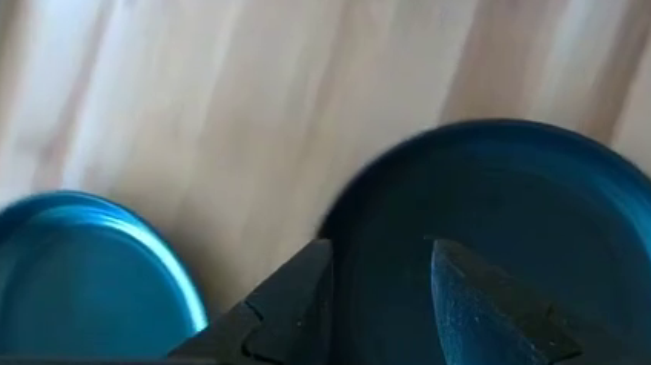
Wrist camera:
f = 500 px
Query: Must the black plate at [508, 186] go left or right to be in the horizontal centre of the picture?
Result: left
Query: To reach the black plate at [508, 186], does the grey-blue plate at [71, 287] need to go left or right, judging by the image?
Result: right
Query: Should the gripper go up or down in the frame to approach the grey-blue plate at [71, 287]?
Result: down
